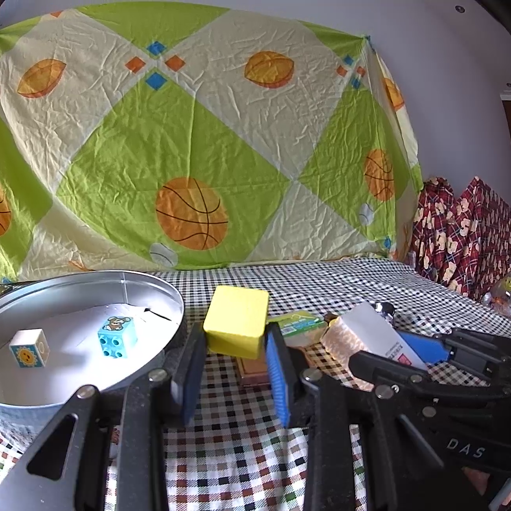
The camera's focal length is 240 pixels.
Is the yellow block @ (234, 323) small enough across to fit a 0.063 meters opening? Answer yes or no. yes
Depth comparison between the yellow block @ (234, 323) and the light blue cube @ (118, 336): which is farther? light blue cube
